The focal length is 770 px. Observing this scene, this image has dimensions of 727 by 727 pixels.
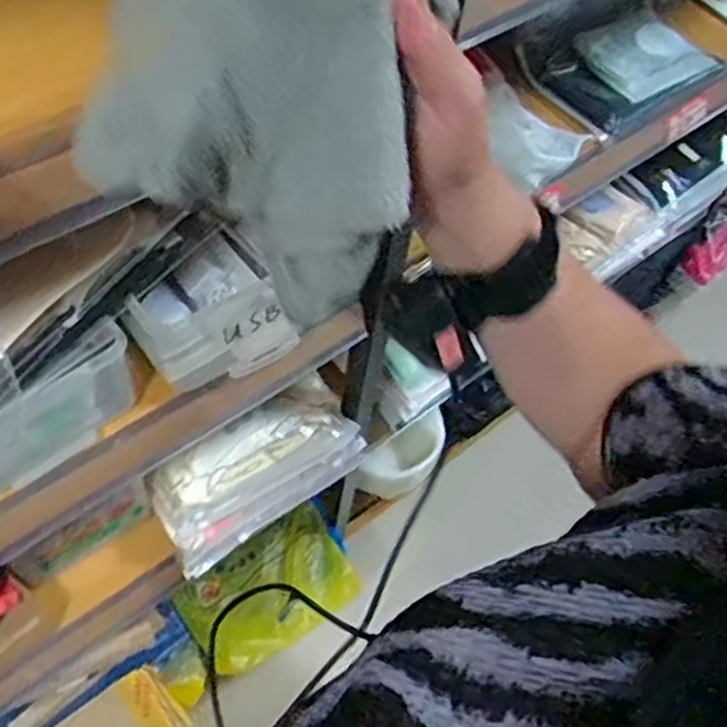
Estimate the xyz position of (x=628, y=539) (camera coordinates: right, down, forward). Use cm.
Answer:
(9.9, 6.6, 29.0)

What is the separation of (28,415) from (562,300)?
42.3 cm

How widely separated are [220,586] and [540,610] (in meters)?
1.102

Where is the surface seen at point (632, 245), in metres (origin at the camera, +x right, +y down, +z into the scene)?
(0.436, -0.191, 1.254)

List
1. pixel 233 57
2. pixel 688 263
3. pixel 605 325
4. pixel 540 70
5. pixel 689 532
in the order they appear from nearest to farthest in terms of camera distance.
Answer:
pixel 689 532 → pixel 233 57 → pixel 605 325 → pixel 540 70 → pixel 688 263

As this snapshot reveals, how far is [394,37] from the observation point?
28.4cm

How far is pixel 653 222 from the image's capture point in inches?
50.24

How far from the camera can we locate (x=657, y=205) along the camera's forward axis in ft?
4.214

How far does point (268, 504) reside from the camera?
0.989m

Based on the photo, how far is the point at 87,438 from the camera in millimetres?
661

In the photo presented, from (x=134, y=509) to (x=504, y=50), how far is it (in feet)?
2.489

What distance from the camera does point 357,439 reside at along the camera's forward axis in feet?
3.330

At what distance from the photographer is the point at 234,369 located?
0.706 meters

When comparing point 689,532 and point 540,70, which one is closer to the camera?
point 689,532

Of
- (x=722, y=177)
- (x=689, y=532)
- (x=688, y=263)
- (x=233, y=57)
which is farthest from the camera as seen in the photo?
(x=688, y=263)

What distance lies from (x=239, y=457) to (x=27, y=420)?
35.9 centimetres

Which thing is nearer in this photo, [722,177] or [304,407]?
[304,407]

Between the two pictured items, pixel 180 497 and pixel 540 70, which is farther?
pixel 540 70

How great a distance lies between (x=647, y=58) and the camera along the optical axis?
0.997 meters

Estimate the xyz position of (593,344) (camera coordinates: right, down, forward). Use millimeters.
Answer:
(131, -11, 441)

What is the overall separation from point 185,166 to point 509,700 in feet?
0.822

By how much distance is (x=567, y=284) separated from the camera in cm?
42.3

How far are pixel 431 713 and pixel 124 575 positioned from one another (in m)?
0.808
